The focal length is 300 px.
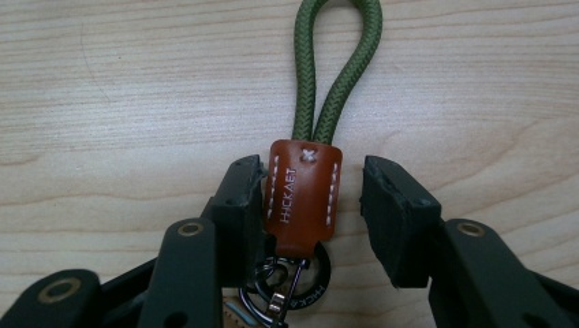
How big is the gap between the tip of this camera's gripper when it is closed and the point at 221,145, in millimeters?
37

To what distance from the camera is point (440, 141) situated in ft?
0.370

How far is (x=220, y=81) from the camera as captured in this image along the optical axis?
0.376ft

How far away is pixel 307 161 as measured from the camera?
8.6 centimetres

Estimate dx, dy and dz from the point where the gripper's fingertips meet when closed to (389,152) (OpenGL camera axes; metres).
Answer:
(0.029, 0.011, 0.000)

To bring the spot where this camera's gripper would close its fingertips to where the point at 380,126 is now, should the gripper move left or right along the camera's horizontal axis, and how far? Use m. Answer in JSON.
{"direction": "right", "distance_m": 0.026}

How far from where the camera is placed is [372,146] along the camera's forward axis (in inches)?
4.43

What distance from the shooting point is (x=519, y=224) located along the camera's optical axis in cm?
11.0

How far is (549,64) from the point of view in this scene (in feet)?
0.378

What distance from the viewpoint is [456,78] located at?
0.376 feet

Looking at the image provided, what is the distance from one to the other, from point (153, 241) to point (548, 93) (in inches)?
6.34

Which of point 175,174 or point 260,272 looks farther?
point 175,174

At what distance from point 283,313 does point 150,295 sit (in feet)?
0.161

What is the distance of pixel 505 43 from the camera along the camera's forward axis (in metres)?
0.116

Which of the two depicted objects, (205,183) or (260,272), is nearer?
(260,272)

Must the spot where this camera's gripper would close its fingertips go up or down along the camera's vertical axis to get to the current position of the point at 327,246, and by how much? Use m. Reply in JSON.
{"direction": "down", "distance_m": 0.024}

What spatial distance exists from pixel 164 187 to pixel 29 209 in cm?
5.2

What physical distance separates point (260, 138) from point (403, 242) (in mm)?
64

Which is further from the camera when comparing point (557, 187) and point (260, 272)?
point (557, 187)

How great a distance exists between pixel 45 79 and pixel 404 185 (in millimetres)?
135

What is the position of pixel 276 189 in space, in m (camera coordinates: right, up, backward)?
(-0.004, -0.007, -0.086)

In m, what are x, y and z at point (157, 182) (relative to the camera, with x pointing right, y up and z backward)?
(-0.049, -0.007, -0.112)

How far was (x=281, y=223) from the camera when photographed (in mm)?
85

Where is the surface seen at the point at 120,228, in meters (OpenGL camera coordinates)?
(-0.063, -0.024, -0.110)

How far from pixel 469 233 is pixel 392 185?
0.064ft
